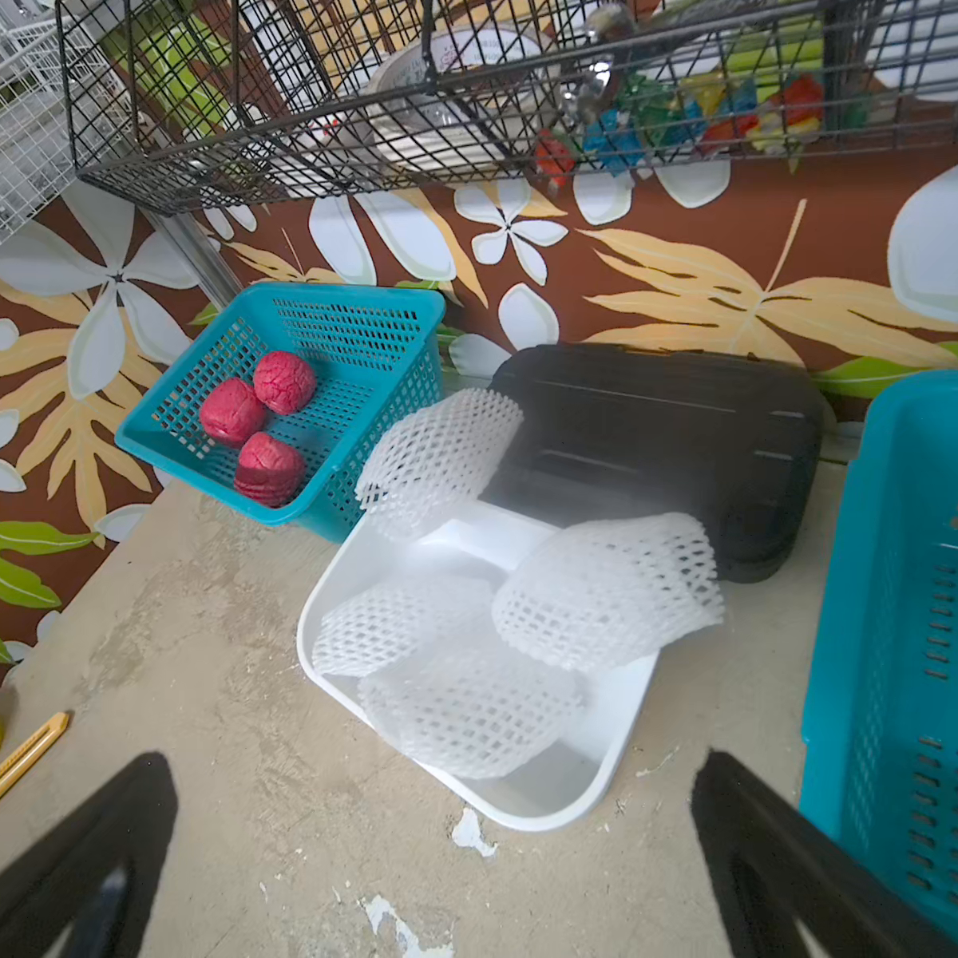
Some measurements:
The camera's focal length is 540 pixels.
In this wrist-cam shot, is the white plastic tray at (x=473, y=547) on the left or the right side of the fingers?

right

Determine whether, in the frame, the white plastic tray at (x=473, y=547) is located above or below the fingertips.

above

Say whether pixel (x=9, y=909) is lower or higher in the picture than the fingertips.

lower

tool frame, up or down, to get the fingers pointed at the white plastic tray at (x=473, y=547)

down

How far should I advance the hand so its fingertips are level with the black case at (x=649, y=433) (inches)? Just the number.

11.5

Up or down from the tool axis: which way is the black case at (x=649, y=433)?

down

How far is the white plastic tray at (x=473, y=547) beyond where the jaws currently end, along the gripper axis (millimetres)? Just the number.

317

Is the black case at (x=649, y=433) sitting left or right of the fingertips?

right

